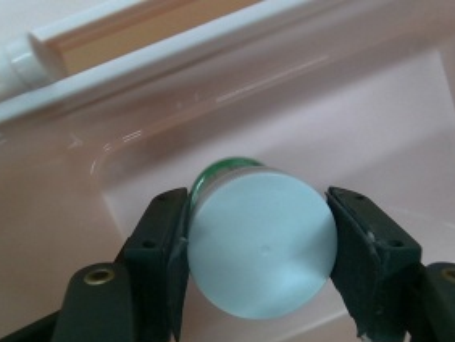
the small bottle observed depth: 0.091 meters
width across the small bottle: 0.039 meters
